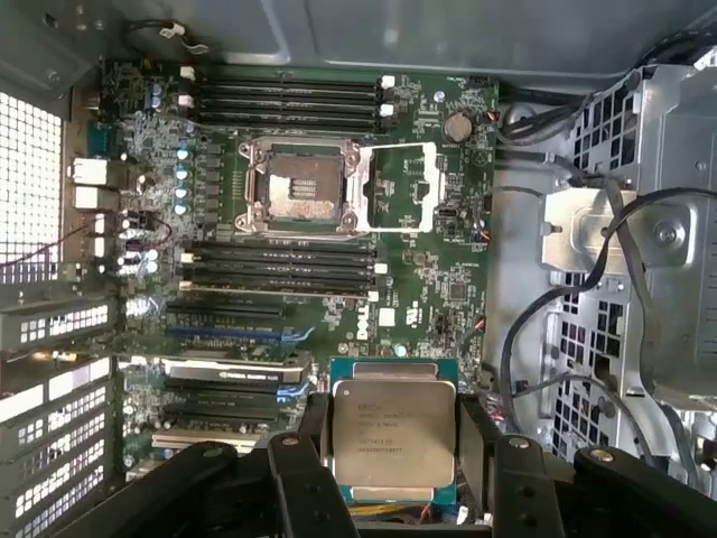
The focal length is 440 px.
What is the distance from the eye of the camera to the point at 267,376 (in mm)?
275

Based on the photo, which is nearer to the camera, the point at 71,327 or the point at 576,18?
the point at 576,18

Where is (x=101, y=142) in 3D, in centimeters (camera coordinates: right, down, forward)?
(-19.4, -9.9, 33.0)

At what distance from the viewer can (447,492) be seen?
0.515 ft

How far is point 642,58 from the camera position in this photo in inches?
11.50

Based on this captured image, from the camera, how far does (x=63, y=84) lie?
280mm

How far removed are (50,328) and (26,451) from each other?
0.072 m

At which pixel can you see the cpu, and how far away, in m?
(393, 436), 0.156 m

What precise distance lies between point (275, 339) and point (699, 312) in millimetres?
274

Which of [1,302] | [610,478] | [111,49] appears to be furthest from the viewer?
[111,49]

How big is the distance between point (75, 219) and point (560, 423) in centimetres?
39.3

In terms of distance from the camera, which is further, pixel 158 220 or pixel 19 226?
pixel 158 220

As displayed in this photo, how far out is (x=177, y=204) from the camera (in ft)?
1.108

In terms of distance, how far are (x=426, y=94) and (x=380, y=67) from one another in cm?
4.0

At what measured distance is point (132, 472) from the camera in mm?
348

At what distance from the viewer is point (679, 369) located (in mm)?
256

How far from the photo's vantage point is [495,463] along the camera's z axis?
101 mm

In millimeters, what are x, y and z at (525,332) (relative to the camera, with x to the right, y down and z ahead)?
(135, 47, 357)
